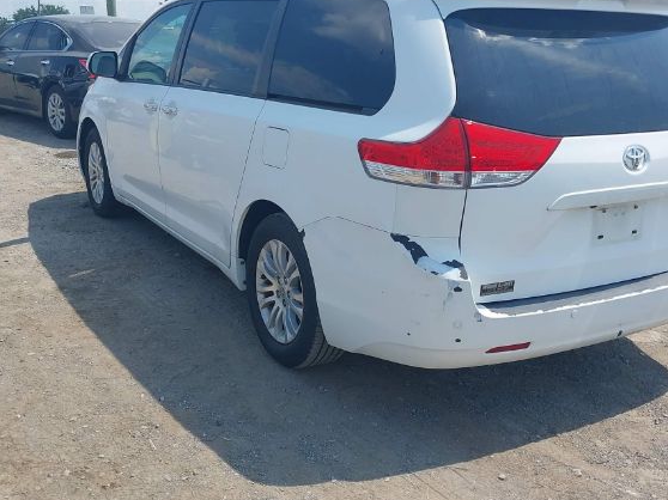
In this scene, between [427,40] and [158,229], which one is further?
[158,229]

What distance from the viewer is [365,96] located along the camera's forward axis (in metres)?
3.47

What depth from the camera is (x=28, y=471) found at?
10.8 ft

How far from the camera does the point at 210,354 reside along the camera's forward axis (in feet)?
14.3

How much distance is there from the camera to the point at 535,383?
4136 millimetres

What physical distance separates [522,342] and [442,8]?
1.45 metres

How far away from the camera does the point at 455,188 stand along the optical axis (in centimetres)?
310

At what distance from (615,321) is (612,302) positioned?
105 millimetres

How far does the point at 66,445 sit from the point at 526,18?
273cm

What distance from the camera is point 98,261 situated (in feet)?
19.0

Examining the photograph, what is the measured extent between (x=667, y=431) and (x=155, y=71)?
3.90m

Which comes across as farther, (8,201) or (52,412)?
(8,201)

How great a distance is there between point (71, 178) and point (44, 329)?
13.5 feet

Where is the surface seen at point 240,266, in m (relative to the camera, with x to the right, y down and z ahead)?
(-0.53, 0.09, 4.42)

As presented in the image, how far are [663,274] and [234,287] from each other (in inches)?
109

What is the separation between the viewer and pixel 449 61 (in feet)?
10.5

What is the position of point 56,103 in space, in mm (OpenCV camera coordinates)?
(-3805, -2015, 10686)

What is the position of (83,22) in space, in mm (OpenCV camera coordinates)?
(-3541, -3219, 10927)

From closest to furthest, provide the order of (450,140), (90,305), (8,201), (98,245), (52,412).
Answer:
1. (450,140)
2. (52,412)
3. (90,305)
4. (98,245)
5. (8,201)

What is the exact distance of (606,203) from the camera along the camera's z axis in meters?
3.34

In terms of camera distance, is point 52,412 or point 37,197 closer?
point 52,412

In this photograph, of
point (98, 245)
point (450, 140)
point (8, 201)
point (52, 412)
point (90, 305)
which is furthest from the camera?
point (8, 201)

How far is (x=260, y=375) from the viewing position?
413 centimetres
